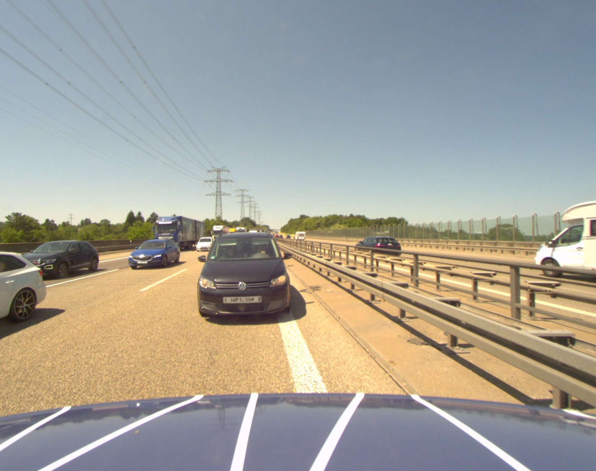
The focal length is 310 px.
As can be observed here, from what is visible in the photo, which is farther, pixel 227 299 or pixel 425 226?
pixel 425 226

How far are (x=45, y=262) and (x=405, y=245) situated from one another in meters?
16.9

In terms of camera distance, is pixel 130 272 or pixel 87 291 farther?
pixel 130 272

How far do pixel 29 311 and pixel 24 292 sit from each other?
0.41m

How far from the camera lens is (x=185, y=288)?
31.7 ft

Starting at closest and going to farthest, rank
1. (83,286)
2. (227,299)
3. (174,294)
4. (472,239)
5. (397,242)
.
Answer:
(227,299), (174,294), (83,286), (397,242), (472,239)

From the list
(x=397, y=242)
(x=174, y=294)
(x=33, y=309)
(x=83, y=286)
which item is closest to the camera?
(x=33, y=309)

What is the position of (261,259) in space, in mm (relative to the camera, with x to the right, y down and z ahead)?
(-859, 529, 6854)

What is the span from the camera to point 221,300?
5163 mm

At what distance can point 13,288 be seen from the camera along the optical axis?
5.13m

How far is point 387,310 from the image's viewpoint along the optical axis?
4900 mm

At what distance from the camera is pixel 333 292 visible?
8.47 metres

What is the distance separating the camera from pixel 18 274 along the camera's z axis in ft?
17.7

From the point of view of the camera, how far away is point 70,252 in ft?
41.1

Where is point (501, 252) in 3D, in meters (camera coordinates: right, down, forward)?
(19.32, 1.62, 33.64)

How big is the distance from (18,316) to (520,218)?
36.9m

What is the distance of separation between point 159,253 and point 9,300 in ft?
33.9

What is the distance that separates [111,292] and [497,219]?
1408 inches

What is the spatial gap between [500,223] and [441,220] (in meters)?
10.1

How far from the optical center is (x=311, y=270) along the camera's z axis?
13542mm

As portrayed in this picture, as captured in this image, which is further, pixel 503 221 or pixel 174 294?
pixel 503 221

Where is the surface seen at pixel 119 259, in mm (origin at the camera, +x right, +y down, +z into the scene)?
(-13927, 1874, 22428)

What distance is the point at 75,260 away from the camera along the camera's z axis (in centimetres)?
1223
